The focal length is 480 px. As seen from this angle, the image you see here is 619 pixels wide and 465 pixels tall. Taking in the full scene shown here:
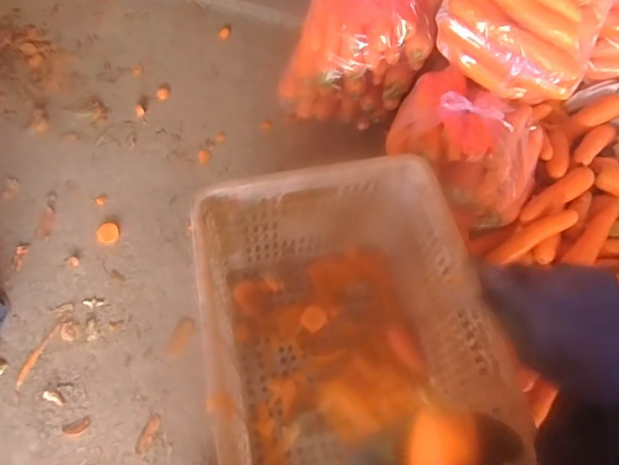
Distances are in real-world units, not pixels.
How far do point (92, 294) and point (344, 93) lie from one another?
64.7 centimetres

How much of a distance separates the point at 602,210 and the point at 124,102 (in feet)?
3.436

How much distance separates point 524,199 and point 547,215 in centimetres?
5.6

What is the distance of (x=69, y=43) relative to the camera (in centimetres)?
120.1

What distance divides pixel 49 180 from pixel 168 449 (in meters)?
0.611

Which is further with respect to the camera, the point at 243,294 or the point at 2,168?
the point at 2,168

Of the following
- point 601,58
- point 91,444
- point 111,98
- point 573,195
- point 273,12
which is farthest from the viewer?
point 273,12

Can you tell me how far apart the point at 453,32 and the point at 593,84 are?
457mm

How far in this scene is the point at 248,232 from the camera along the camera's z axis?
82.4 centimetres

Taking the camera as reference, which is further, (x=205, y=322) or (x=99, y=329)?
(x=99, y=329)

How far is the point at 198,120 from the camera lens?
1133mm

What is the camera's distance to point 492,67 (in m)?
0.780

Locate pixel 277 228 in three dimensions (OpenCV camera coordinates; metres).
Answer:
(-0.055, -0.008, 0.837)

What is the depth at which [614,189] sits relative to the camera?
942mm

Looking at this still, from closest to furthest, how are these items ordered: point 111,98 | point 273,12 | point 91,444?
point 91,444 → point 111,98 → point 273,12

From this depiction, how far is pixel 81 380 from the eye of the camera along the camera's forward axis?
845 mm

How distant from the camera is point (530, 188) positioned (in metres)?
0.895

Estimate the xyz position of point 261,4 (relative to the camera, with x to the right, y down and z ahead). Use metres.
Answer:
(-0.131, -0.614, 1.305)

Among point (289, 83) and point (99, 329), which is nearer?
point (99, 329)

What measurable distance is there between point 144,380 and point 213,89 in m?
0.702

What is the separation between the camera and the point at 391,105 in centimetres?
103.6

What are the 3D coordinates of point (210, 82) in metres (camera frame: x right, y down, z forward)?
(-0.245, -0.371, 1.194)

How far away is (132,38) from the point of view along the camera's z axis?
123.4 cm
